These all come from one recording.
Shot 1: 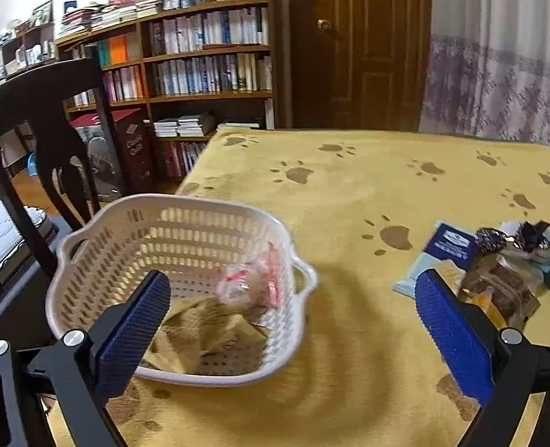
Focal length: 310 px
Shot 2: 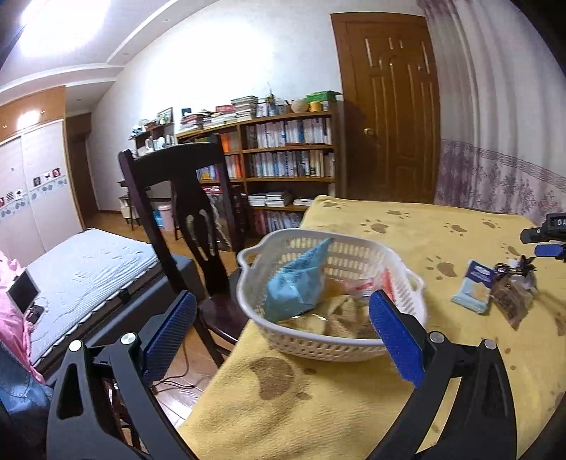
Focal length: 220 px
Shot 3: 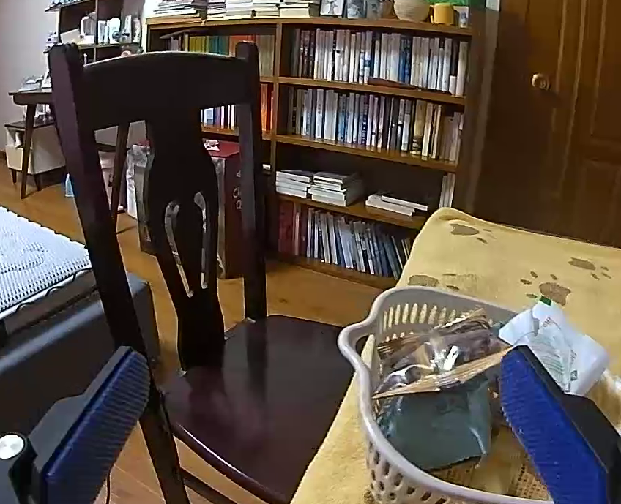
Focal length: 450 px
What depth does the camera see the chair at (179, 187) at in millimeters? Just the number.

676

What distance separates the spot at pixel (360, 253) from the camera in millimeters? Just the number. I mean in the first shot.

314

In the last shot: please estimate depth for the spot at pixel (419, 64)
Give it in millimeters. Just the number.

1590

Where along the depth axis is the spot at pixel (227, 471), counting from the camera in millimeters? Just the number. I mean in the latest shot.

578

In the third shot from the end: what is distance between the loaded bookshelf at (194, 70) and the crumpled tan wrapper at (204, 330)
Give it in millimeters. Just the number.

1738

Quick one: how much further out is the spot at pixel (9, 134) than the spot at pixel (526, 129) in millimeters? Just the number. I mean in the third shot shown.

1224

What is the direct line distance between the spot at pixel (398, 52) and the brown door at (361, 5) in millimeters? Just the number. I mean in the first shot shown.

346

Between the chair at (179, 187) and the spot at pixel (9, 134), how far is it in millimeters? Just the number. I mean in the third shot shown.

3171

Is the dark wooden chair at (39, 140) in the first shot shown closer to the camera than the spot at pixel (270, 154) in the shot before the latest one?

Yes.

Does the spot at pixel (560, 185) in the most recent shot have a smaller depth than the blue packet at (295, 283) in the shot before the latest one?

No.

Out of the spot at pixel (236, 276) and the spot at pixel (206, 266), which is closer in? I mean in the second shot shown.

spot at pixel (206, 266)

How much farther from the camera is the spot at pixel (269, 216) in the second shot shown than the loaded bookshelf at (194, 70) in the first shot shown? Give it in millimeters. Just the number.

427

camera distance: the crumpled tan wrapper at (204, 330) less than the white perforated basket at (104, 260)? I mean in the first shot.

Yes.

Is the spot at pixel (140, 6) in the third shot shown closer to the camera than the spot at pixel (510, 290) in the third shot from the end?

No.

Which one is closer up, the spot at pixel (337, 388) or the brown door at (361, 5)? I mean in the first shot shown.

spot at pixel (337, 388)

